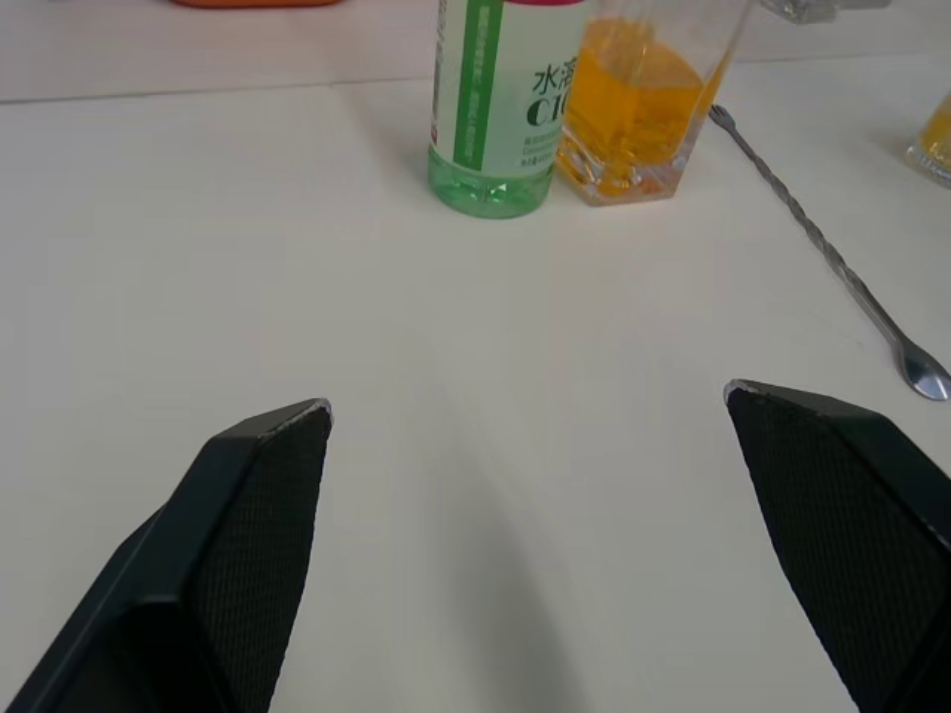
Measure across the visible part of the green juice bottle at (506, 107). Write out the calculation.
Real span ≈ 5.8 cm
Endpoints: (432, 102), (564, 111)
Span in the image = √((564 - 432)² + (111 - 102)²) = 132 px
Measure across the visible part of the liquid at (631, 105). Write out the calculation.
Real span ≈ 6.8 cm
Endpoints: (597, 187), (659, 41)
Span in the image = √((659 - 597)² + (187 - 41)²) = 159 px
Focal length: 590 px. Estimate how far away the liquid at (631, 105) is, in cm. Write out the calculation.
Depth = focal length × real span / span in the image = 590 × 6.8 / 159 = 25.2 cm
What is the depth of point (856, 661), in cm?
6.9
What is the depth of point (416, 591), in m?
0.159
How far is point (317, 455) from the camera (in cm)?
9.5
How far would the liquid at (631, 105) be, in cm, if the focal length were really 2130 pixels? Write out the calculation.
Depth = focal length × real span / span in the image = 2130 × 6.8 / 159 = 91.1 cm
